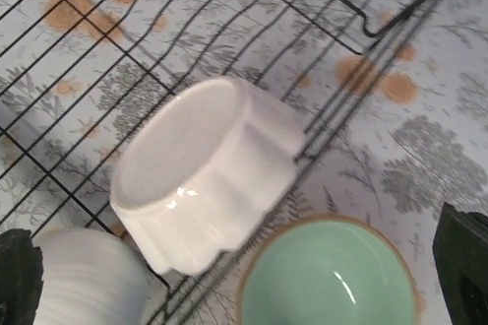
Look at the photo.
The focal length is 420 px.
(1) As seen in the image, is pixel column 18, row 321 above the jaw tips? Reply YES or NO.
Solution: NO.
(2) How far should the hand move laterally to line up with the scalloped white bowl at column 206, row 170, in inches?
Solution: Close to 0.6 in to the left.
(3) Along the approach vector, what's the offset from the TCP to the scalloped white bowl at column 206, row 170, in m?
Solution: 0.116 m in the pointing direction.
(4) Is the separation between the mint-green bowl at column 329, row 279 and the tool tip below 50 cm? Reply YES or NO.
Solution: YES
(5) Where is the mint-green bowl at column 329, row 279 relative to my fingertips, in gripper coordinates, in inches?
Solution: You'd move 2.8 in to the right, 7.2 in down and 6.1 in forward.
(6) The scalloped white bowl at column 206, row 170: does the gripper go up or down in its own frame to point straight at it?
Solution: It's down.
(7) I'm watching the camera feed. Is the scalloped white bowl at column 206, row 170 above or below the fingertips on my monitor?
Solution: The scalloped white bowl at column 206, row 170 appears above the fingertips in the image.
